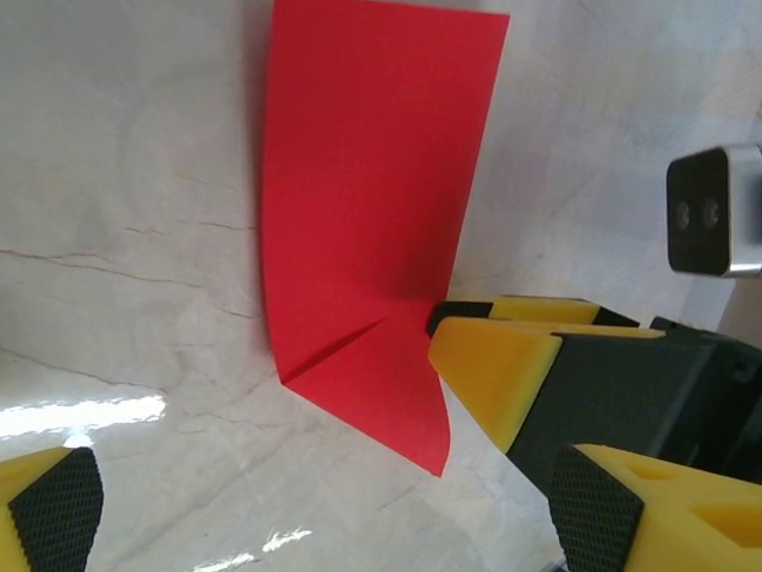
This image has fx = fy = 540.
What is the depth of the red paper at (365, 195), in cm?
16.4
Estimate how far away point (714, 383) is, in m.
0.14
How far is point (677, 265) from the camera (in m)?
0.20
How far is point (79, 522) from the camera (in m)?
0.09
